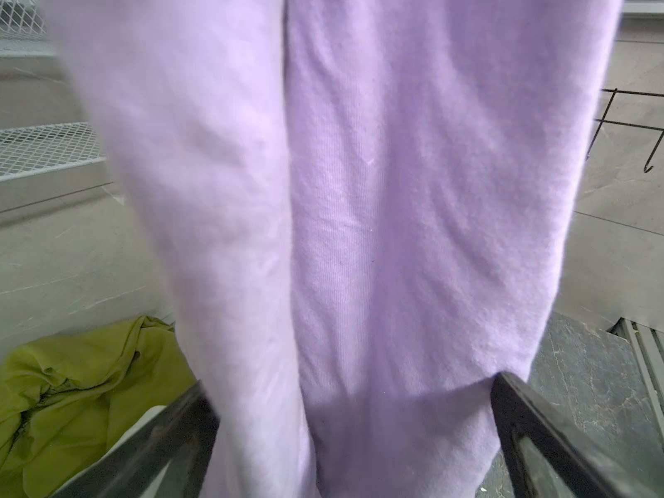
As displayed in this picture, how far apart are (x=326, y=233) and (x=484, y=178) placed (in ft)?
0.143

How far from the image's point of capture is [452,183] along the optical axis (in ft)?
0.222

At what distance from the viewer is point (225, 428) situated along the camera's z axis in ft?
0.231

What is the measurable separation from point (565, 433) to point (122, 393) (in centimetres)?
42.2

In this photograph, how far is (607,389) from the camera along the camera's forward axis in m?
0.416

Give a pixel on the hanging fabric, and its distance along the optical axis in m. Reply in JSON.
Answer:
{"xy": [391, 216], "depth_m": 0.079}

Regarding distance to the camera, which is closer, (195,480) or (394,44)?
(394,44)

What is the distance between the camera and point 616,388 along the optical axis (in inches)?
16.35

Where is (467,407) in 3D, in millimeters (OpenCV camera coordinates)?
(43, 46, 85)

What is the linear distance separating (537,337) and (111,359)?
415mm

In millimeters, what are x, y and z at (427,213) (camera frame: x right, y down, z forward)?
(26, -9, 73)

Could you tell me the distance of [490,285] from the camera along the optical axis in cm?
7.3

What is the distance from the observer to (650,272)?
0.462 metres

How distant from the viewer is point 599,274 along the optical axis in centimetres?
51.0

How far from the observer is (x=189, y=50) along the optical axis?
0.045 m

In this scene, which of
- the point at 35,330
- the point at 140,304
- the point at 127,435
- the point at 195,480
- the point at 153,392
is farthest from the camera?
the point at 140,304

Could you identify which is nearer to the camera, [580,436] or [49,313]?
[580,436]

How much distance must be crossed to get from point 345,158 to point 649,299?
29.29 inches
